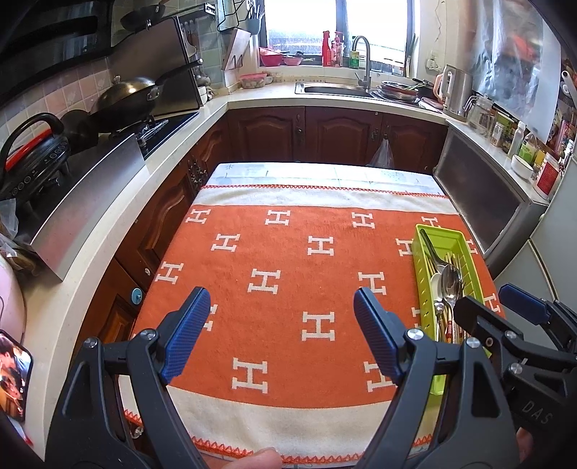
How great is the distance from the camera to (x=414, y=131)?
890 millimetres

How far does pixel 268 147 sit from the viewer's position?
101.9 centimetres

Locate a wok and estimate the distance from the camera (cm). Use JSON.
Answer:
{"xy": [126, 94], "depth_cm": 45.9}

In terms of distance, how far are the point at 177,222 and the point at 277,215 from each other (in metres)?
0.317

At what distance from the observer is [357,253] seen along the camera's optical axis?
0.377m

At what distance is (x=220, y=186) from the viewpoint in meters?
0.537

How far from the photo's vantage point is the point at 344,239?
1.318 feet

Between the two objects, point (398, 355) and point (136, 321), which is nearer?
point (398, 355)

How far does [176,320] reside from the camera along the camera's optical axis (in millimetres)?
83

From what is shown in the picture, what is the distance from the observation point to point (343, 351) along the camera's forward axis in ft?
0.845

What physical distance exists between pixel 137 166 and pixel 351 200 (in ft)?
1.675

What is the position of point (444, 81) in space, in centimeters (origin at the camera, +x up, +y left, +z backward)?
(78.8, -87.8, -76.1)

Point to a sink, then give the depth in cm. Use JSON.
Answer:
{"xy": [335, 88], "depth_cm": 108.9}

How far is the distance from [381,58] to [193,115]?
134.1 cm

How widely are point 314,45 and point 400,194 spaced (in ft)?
4.305

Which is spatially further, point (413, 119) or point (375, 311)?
point (413, 119)

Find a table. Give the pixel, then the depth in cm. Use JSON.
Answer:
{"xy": [317, 173], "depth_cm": 57.0}

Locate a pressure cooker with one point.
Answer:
(32,155)

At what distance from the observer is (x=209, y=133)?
0.749 meters

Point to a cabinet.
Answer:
(480,206)

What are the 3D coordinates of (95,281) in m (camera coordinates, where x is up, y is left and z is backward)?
(-0.090, 0.307, -0.259)

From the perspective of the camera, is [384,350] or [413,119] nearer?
[384,350]
